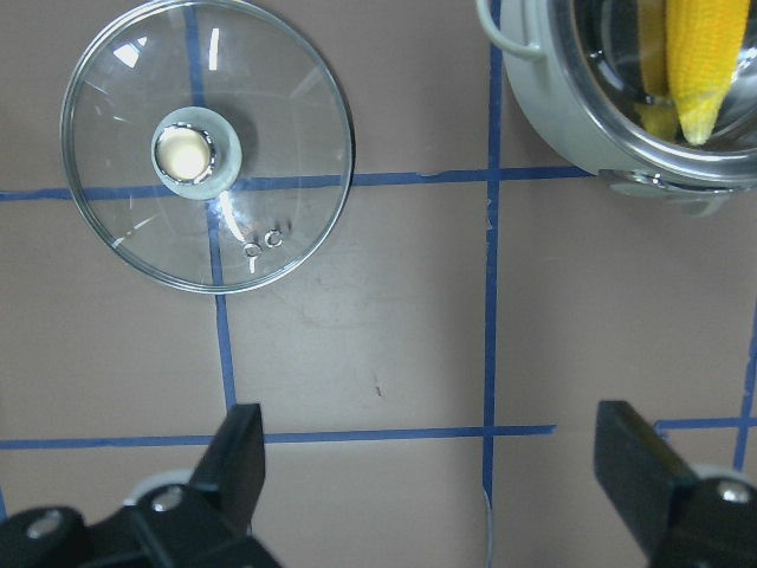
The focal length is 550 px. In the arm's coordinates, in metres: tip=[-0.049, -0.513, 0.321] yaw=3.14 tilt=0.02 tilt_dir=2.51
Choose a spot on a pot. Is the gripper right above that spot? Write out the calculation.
Pot: at (571, 52)
Going straight down, the gripper lands at: (404, 245)
Offset right in the image ≈ 0.095 m
Offset up in the image ≈ 0.130 m
Image right, in the arm's axes = (cos(yaw), sin(yaw)) = (cos(3.14), sin(3.14)) = (-1.000, 0.002)
Image up, in the arm's axes = (-sin(yaw), cos(yaw)) = (-0.002, -1.000)
Move = offset right × image right + offset up × image up = 0.095 × (-1.000, 0.002) + 0.130 × (-0.002, -1.000) = (-0.095, -0.130) m
New position = tip + move = (-0.049, -0.513) + (-0.095, -0.130) = (-0.144, -0.643) m
Length of the move = √((-0.095)² + (-0.130)²) = 0.161 m
Lined up (within 0.02 m)? 0.161 ≥ 0.02, so no
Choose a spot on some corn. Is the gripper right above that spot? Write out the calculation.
Corn: at (705, 30)
Going straight down, the gripper lands at: (404, 245)
Offset right in the image ≈ 0.195 m
Offset up in the image ≈ 0.151 m
Image right, in the arm's axes = (cos(yaw), sin(yaw)) = (cos(3.14), sin(3.14)) = (-1.000, 0.002)
Image up, in the arm's axes = (-sin(yaw), cos(yaw)) = (-0.002, -1.000)
Move = offset right × image right + offset up × image up = 0.195 × (-1.000, 0.002) + 0.151 × (-0.002, -1.000) = (-0.195, -0.151) m
New position = tip + move = (-0.049, -0.513) + (-0.195, -0.151) = (-0.244, -0.664) m
Length of the move = √((-0.195)² + (-0.151)²) = 0.247 m
Lined up (within 0.02 m)? 0.247 ≥ 0.02, so no
